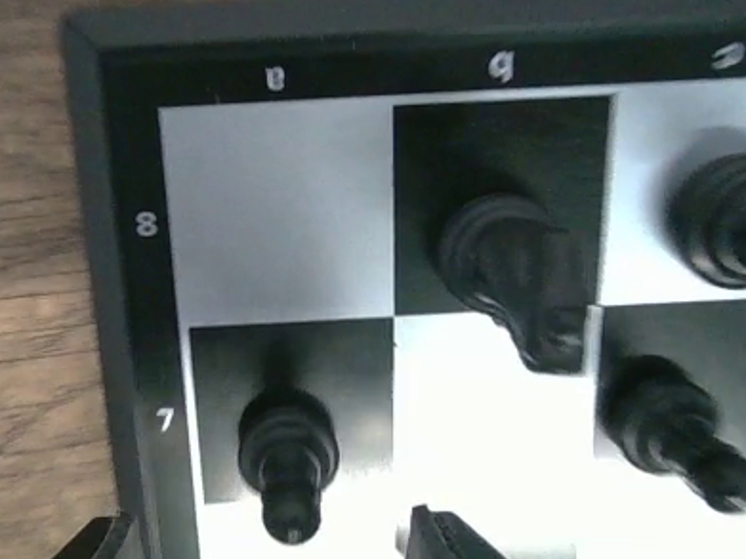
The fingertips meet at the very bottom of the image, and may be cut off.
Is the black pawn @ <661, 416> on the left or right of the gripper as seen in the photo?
right
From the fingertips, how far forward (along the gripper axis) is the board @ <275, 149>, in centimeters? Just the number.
3.4
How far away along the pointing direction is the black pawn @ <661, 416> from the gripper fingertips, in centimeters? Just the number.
2.3
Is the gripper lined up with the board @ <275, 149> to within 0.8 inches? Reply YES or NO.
NO.
